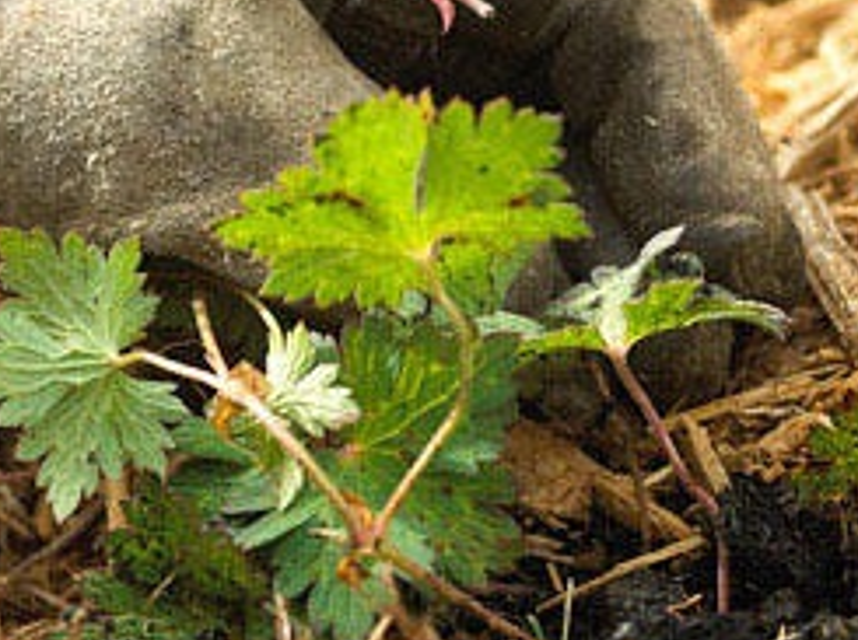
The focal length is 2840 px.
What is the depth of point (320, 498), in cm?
43.9
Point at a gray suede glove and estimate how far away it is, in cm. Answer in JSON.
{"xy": [246, 64], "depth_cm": 46.8}
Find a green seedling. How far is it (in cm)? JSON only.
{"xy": [316, 403], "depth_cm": 43.9}
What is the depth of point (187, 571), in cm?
45.0
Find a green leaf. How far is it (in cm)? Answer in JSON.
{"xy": [407, 204], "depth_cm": 42.1}
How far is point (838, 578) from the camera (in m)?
0.450
